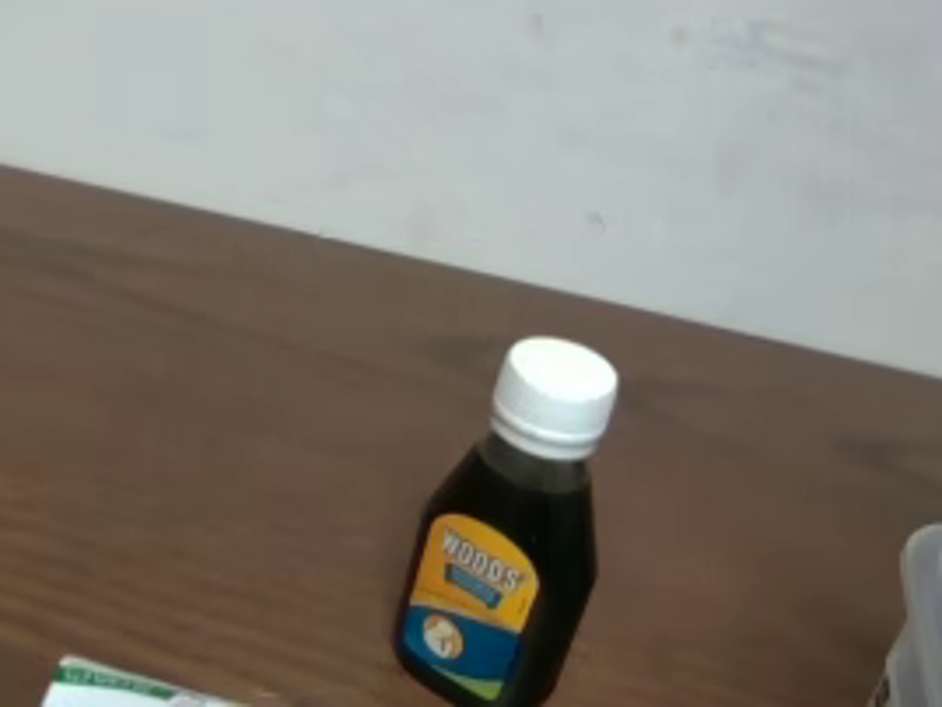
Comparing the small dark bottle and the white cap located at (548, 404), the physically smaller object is the white cap.
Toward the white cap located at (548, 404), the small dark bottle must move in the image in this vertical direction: up.
